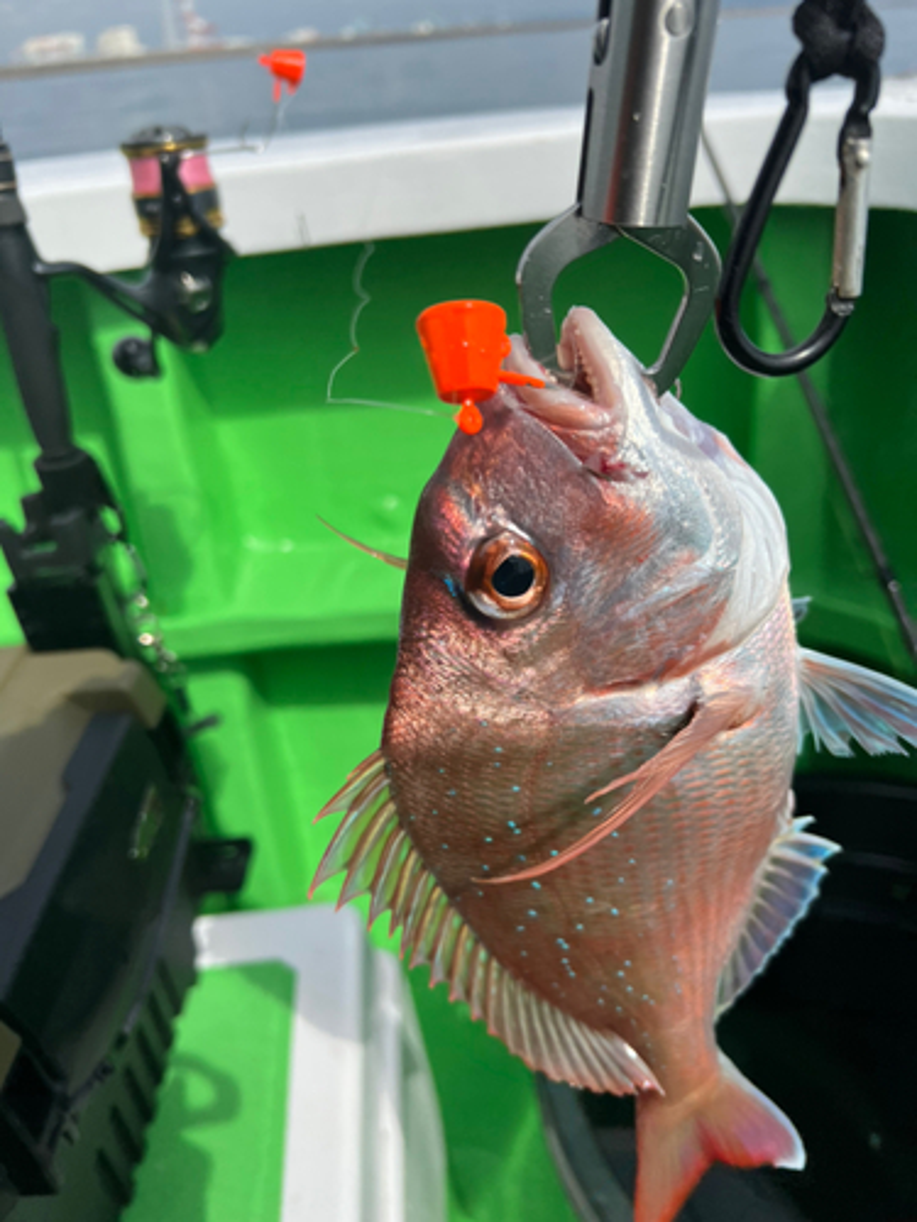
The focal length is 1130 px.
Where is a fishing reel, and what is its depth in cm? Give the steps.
Pixel: (172, 250)
Opposite edges: (157, 375), (177, 128)
Span in pixels = sqrt((177 - 157)**2 + (375 - 128)**2) = 248 px
Real span ~ 10.0 cm
Distance from the camera = focal length * real span / span in pixels = 1130 * 10.0 / 248 = 45.6 cm
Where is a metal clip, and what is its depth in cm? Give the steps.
Pixel: (842, 228)
Opposite edges: (766, 375), (861, 67)
Span in pixels = sqrt((861 - 766)**2 + (375 - 67)**2) = 322 px
Real span ~ 7.7 cm
Distance from the camera = focal length * real span / span in pixels = 1130 * 7.7 / 322 = 27.0 cm
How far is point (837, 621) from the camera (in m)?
0.57
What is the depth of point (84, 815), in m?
0.40
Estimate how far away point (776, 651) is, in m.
0.30
